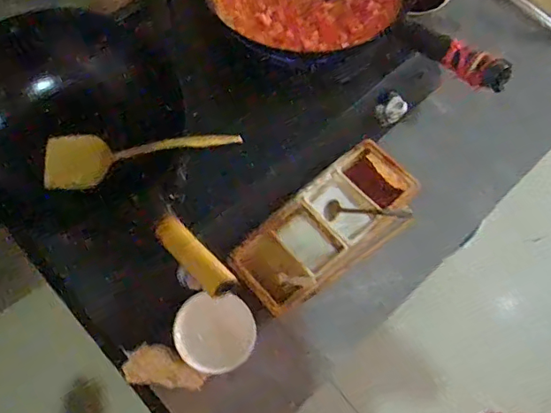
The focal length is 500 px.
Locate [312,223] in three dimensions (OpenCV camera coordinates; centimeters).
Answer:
(5.6, 2.5, 77.3)

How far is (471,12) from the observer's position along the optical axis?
1.080 meters

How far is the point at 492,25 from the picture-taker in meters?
1.064

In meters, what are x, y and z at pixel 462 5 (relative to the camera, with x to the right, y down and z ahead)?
(0.400, -0.432, 1.082)

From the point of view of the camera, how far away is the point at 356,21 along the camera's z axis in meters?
0.754

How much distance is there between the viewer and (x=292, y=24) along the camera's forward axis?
0.760 meters

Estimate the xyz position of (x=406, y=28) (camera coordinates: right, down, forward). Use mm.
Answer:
(203, -276, 780)

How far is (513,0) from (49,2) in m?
0.920

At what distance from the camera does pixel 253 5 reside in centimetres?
76.4

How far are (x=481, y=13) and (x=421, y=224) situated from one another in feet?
1.694

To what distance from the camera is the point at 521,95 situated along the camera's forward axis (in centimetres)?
112.1

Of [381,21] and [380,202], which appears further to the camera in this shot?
[380,202]

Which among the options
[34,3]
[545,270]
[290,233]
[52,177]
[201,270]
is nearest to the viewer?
[201,270]

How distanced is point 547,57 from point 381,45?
478 mm

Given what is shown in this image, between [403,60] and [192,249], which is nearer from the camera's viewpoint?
[192,249]

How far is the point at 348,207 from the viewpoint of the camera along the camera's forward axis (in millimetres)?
801

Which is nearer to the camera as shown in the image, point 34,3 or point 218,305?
point 218,305

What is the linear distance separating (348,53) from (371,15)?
0.064 m

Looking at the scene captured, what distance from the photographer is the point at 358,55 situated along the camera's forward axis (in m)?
0.782

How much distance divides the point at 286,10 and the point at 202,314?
0.477m

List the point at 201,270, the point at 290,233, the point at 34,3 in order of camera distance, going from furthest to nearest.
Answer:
the point at 34,3
the point at 290,233
the point at 201,270

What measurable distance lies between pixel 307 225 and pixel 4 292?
0.992 metres

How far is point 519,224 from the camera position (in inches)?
34.90
